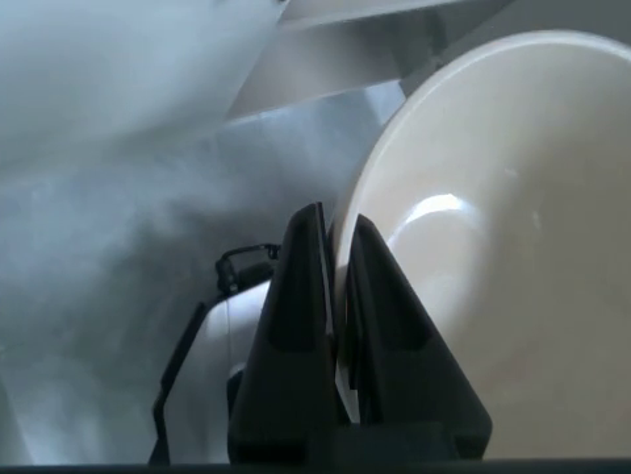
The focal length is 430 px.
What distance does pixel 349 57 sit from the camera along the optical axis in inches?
29.26

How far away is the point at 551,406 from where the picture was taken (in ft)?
0.502

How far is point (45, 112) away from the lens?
345 millimetres

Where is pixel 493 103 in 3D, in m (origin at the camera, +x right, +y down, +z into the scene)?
(0.055, -0.041, 0.133)

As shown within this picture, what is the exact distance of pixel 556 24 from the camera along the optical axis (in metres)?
0.538

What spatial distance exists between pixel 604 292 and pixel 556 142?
2.27 inches

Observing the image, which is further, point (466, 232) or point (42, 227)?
point (42, 227)

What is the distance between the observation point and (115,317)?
0.711 m

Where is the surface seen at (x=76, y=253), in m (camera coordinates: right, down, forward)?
(-0.393, 0.027, 0.685)

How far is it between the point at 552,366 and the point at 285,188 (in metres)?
0.695

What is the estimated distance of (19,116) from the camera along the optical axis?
0.335m

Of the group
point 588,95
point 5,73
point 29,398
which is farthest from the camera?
point 29,398

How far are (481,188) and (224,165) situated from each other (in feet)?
2.186

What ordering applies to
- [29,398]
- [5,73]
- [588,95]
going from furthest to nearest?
[29,398] → [5,73] → [588,95]

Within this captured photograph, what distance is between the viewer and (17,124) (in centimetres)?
34.9

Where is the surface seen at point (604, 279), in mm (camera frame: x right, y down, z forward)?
(105, 16, 157)

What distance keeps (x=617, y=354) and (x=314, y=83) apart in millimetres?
656

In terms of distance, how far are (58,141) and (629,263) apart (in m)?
0.487

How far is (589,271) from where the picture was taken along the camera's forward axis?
0.521ft

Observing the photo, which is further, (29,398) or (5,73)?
(29,398)

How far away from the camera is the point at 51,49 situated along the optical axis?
25.5cm

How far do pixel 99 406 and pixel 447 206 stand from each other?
751mm

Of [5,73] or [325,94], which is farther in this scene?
[325,94]
